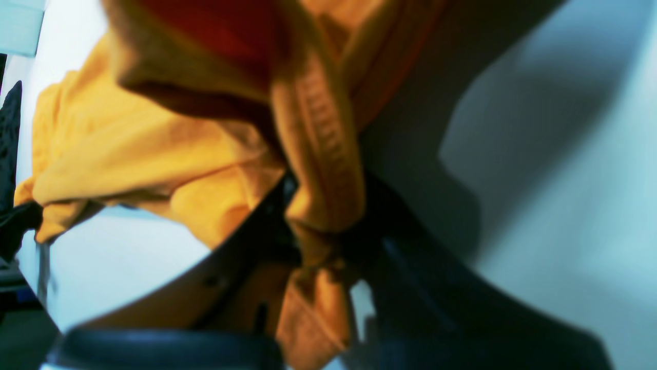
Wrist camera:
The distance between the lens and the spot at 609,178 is 0.077 m.
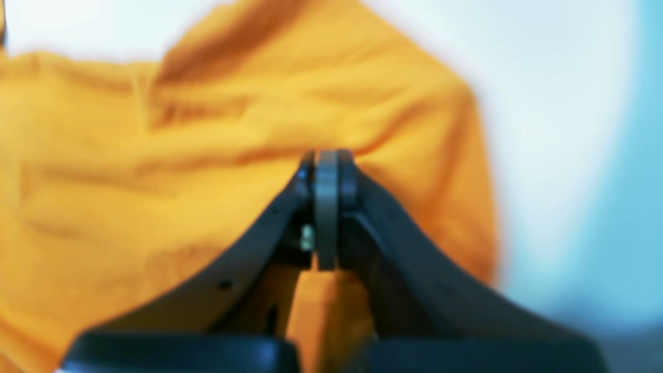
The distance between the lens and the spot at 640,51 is 0.110 m.
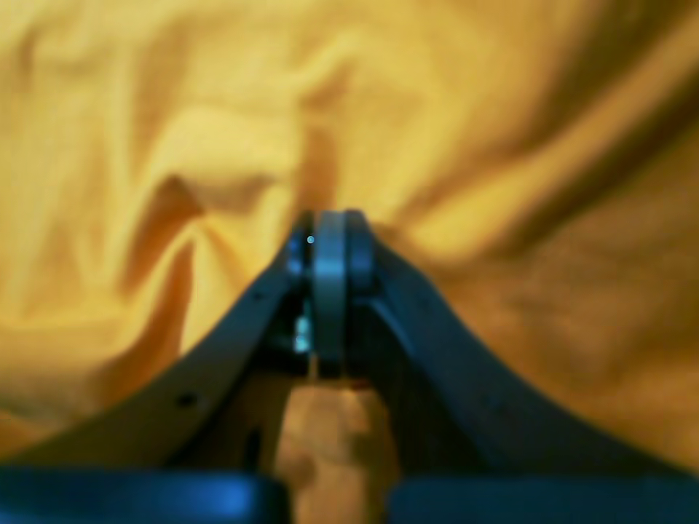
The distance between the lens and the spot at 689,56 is 0.098 m.
